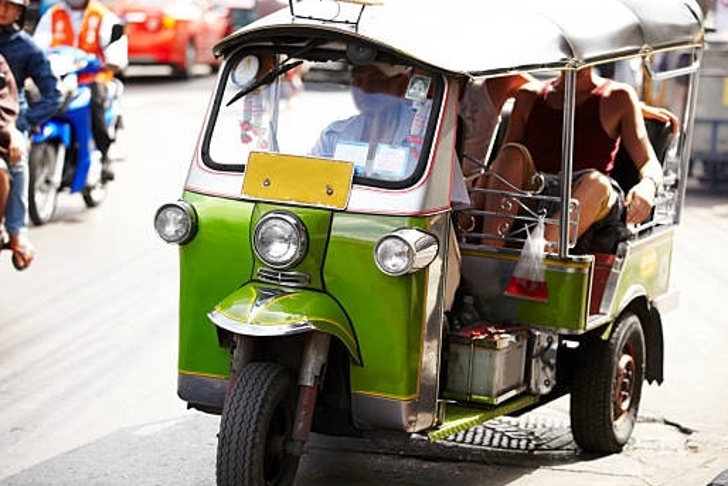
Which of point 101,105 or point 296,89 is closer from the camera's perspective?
point 296,89

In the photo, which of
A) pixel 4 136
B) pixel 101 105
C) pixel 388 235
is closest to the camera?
pixel 388 235

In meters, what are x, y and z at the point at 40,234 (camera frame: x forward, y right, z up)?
(12.95, -2.47, 0.06)

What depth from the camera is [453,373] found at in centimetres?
665

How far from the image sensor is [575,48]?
6784 mm

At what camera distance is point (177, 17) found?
85.9 feet

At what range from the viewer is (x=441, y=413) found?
6.51m

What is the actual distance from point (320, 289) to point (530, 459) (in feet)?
5.16

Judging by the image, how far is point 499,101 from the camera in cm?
815

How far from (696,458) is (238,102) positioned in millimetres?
2595

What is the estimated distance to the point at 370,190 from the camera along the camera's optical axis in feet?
20.6

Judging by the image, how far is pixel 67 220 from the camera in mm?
13711

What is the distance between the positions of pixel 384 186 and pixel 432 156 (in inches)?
8.4

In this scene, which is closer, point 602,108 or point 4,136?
point 602,108

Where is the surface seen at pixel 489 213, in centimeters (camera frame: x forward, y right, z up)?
(697, 52, 12)

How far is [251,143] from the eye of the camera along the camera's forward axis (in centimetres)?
667

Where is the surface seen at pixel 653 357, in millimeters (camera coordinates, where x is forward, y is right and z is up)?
(7998, 1370, -543)

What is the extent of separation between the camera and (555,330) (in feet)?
22.8

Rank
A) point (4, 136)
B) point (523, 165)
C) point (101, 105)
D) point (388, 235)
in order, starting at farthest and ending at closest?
point (101, 105)
point (4, 136)
point (523, 165)
point (388, 235)

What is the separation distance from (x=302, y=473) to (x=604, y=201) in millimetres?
1730

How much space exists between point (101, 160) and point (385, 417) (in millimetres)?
8668

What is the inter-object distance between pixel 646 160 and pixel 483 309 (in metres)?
1.21
